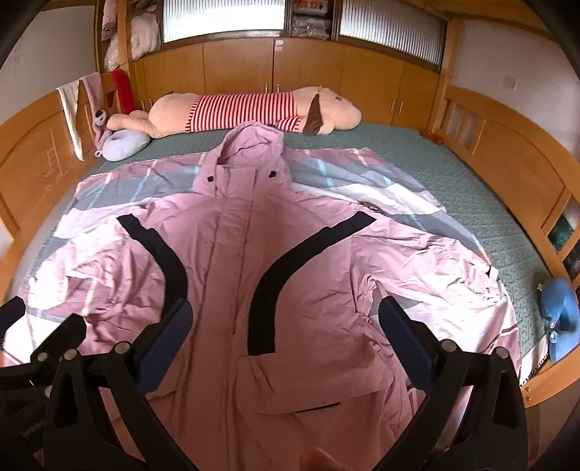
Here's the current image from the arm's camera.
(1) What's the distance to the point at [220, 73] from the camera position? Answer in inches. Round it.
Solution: The depth is 37 in.
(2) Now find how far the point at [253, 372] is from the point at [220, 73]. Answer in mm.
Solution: 1307 mm or so.
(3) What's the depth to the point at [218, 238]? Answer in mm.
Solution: Roughly 448 mm from the viewpoint.
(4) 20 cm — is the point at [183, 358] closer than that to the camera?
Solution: No
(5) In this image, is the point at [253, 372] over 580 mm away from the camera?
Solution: No
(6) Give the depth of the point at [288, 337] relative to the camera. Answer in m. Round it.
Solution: Roughly 0.30 m.
